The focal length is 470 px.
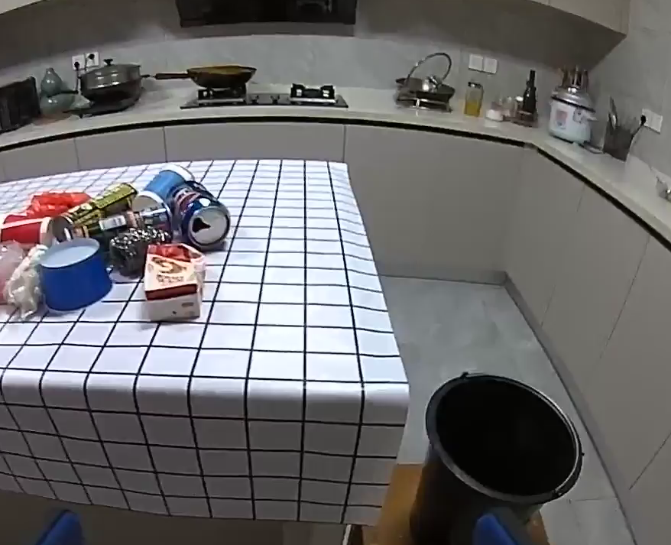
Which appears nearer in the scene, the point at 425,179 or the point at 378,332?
the point at 378,332

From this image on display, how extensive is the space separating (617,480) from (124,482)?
149.3 cm

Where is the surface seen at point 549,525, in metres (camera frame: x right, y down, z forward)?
(0.661, 0.691, 1.114)

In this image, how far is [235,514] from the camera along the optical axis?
16.09 inches

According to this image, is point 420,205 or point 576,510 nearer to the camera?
point 576,510

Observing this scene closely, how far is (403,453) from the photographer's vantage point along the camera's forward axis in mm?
1346

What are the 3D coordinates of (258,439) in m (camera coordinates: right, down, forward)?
(-0.062, 0.135, 0.357)

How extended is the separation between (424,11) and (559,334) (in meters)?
1.709

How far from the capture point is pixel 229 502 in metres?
0.397

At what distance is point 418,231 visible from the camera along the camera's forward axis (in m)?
2.185

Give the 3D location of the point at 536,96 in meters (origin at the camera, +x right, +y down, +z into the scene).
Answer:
(1.128, -1.030, 2.319)

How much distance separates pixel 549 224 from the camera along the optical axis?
6.033ft

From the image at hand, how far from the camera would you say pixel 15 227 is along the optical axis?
49.4cm

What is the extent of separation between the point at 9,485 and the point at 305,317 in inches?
14.94

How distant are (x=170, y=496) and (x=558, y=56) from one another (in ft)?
9.150

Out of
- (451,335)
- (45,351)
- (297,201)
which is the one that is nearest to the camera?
(45,351)

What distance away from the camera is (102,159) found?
6.217ft

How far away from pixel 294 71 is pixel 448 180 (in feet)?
3.223

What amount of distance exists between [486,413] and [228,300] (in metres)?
0.464

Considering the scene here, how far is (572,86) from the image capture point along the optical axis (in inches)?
78.43

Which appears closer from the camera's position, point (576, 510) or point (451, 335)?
point (576, 510)

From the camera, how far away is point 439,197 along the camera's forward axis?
210.4 cm

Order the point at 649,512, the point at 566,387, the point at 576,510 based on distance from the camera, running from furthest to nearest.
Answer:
the point at 566,387, the point at 576,510, the point at 649,512
